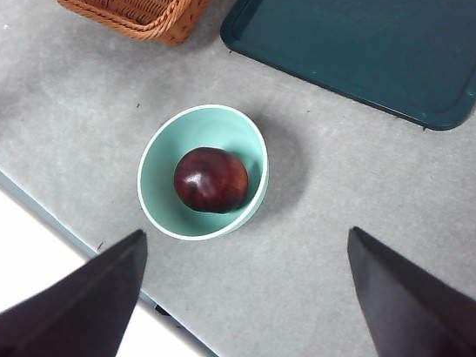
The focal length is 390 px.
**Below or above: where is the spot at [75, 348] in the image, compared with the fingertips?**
below

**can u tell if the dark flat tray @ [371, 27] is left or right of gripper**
right

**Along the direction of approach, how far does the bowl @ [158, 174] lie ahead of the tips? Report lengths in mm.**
222

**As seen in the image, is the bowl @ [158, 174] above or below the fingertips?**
above

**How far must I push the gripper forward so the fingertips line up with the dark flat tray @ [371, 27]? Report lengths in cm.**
29.9

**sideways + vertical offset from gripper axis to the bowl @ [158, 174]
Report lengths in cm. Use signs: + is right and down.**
(-8.1, 8.1)

